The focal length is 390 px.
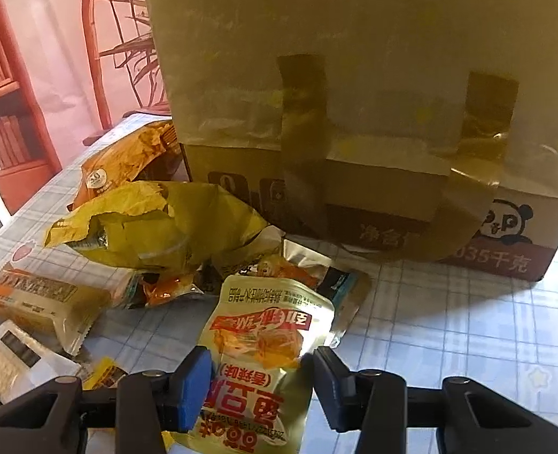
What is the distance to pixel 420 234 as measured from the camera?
0.884 ft

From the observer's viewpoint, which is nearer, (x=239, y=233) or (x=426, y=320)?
(x=426, y=320)

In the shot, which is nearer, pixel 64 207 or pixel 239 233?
pixel 239 233

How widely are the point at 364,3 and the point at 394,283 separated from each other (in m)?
0.19

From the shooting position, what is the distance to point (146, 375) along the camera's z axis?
3.56 inches

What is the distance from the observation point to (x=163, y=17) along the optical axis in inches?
9.38

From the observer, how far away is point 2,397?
7.22 inches

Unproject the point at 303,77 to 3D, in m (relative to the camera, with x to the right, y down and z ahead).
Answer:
(0.015, -0.091, 0.232)

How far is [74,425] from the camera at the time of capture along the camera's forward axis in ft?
0.22

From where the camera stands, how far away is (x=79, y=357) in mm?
247

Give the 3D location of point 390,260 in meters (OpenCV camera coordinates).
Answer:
(0.084, 0.024, 0.293)

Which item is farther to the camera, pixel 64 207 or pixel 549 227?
pixel 64 207

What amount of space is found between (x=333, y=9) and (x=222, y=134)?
12.4 cm

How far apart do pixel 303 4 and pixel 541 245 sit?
0.721 ft

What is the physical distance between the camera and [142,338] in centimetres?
25.9

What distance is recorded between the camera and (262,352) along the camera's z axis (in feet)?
0.46

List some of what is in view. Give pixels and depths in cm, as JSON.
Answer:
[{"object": "orange bag", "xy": [127, 159], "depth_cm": 32.0}, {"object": "yellow bag", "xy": [156, 228], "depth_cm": 22.8}, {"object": "gold pouch", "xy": [263, 372], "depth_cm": 13.3}, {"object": "bench", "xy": [504, 340], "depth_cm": 22.7}, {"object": "cardboard box", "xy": [370, 116], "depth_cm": 23.2}, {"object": "flat cracker pack", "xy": [41, 300], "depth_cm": 25.2}]

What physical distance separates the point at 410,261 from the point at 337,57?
0.519 feet
